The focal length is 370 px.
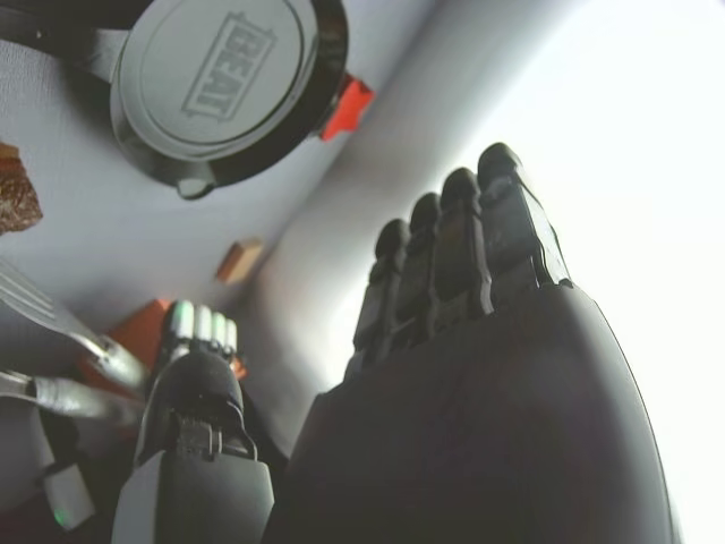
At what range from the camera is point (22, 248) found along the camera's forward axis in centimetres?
21.8

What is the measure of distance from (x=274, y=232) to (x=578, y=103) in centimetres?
31.6

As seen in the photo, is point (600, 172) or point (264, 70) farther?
point (600, 172)

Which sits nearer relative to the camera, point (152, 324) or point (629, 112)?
point (629, 112)

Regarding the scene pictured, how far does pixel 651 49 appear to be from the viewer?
264mm

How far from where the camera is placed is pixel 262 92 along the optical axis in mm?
247

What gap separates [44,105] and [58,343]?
23.7cm

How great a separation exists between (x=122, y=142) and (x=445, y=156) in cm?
24.8

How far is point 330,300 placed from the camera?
17.70 inches

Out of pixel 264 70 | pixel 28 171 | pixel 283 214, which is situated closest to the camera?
pixel 28 171

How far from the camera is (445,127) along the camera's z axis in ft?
1.097

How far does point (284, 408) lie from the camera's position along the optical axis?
0.546m

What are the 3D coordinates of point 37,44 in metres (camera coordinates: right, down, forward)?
(-0.128, -0.090, 0.132)

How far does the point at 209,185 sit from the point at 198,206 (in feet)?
0.171

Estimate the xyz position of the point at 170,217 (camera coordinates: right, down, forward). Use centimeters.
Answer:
(-16.8, -5.5, 28.7)

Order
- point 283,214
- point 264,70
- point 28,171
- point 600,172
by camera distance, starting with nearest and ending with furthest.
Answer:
1. point 28,171
2. point 264,70
3. point 600,172
4. point 283,214

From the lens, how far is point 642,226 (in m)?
0.308

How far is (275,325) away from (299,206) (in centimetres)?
17.3

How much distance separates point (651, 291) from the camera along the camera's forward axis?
0.324 meters

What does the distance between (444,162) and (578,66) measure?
12.4 cm

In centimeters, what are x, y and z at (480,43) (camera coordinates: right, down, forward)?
(7.5, -19.9, 30.1)

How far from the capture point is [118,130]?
181 mm
